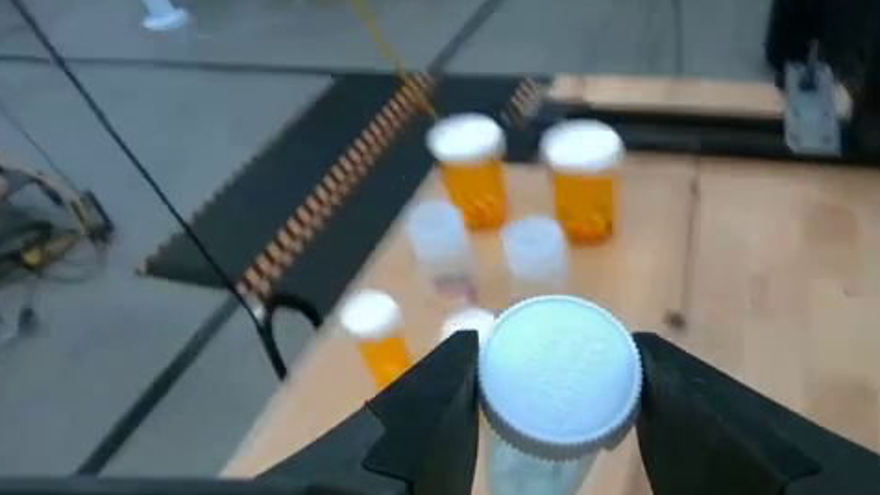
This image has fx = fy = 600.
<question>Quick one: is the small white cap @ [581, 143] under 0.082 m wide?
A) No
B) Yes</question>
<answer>B)</answer>
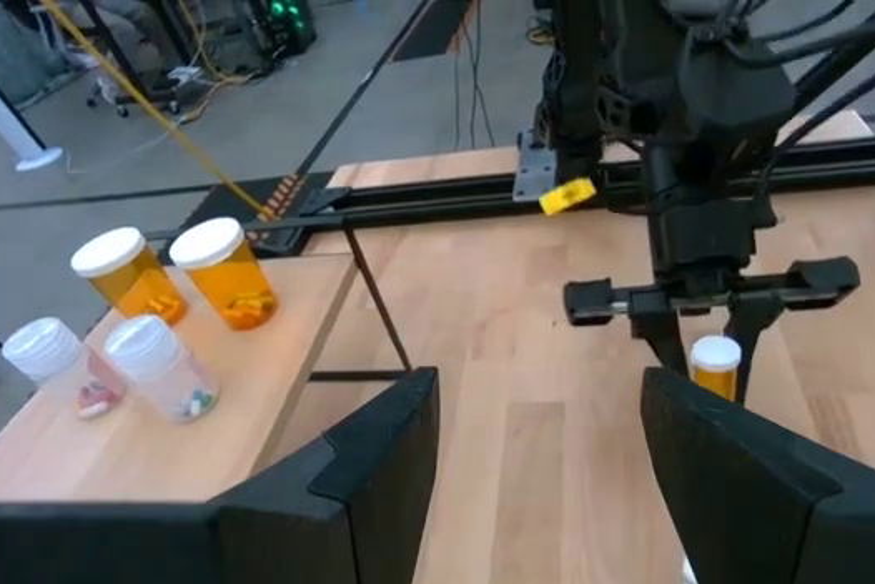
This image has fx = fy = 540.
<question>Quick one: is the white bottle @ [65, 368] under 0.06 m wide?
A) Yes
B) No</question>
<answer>A)</answer>
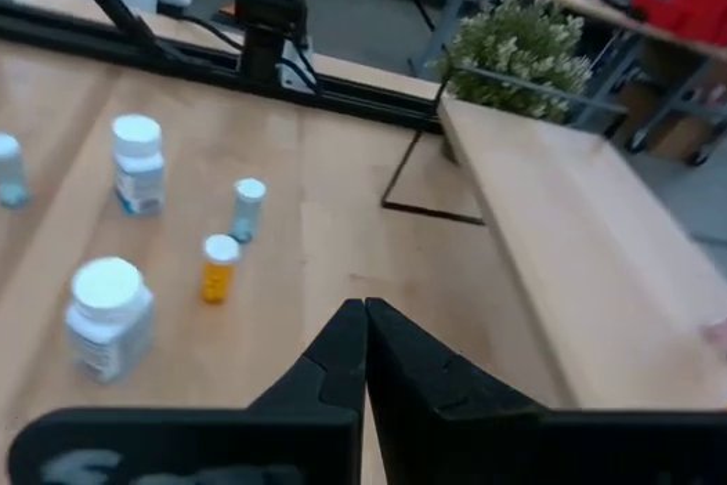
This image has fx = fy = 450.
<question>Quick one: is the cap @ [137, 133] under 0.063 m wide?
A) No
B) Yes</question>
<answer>B)</answer>
